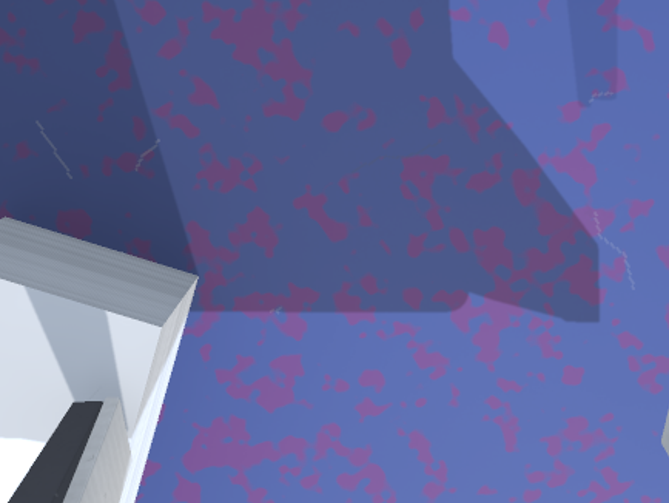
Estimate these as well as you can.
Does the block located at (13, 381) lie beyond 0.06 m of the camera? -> Yes.
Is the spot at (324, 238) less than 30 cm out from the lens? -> Yes.
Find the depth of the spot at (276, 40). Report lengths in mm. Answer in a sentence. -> Looking through the camera, the spot at (276, 40) is about 137 mm away.
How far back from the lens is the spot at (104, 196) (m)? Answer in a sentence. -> The range from the camera to the spot at (104, 196) is 0.147 m.
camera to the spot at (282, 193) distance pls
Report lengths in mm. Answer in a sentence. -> The spot at (282, 193) lies at roughly 145 mm from the camera.
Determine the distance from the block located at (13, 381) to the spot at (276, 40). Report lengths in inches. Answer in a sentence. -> The Euclidean distance from the block located at (13, 381) to the spot at (276, 40) measures 3.1 in.
